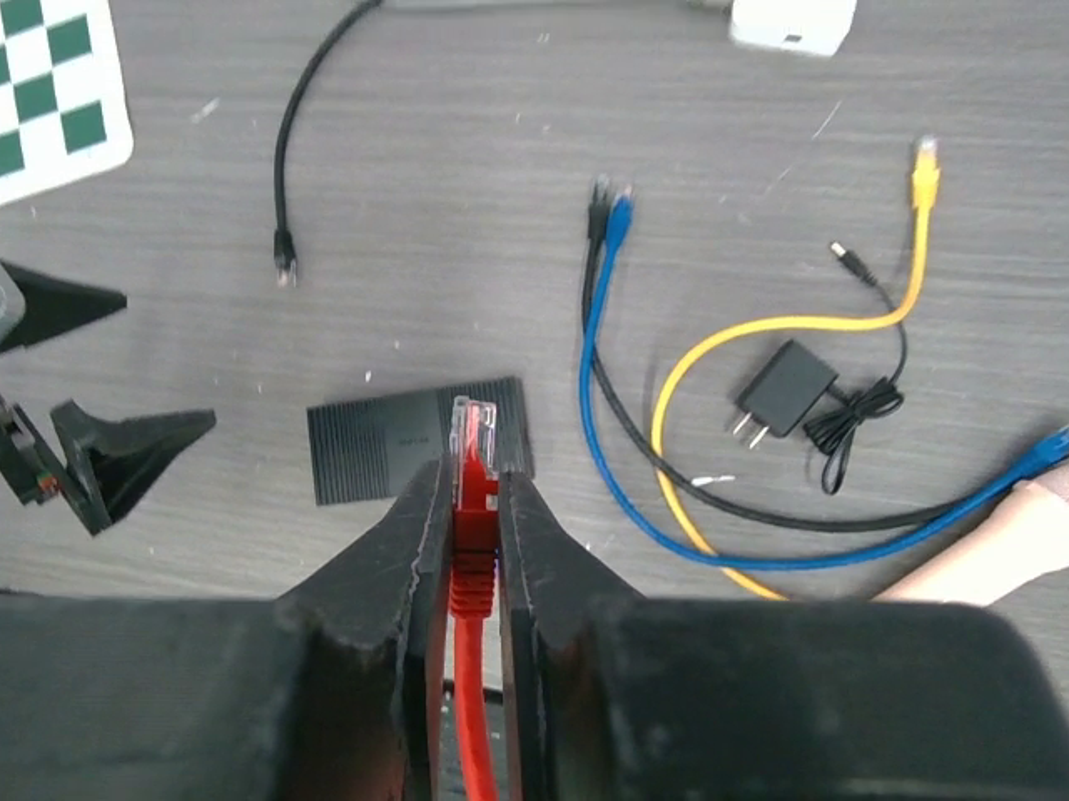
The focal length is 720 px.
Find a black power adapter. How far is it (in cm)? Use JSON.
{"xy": [780, 392], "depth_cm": 41.8}
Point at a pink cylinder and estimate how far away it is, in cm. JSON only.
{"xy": [1049, 519], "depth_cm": 38.0}
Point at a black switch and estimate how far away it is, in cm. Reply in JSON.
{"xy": [388, 448], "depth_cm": 45.7}
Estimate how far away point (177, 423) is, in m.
0.371
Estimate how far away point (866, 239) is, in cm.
43.7
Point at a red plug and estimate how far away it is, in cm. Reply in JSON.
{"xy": [475, 438], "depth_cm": 14.5}
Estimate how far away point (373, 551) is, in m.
0.098
